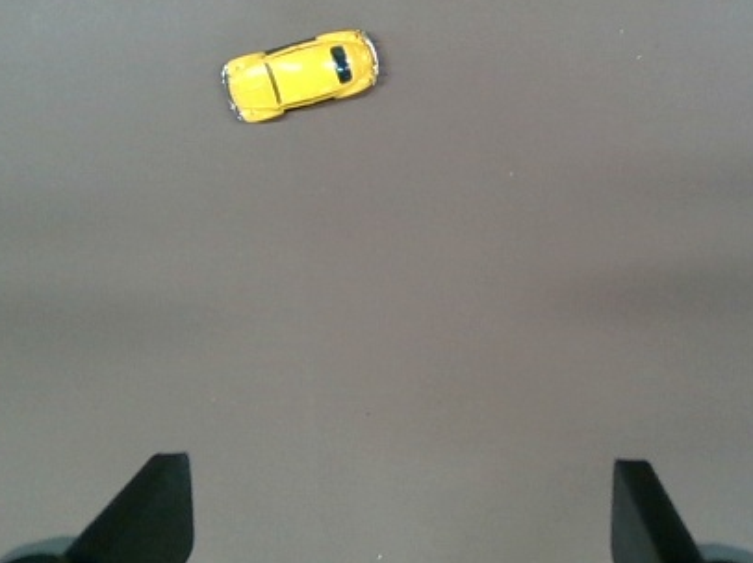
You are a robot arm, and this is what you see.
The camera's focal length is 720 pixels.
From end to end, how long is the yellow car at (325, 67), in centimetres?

around 10.9 cm

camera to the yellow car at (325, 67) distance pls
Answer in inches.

around 19.6 in

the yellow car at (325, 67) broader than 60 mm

no

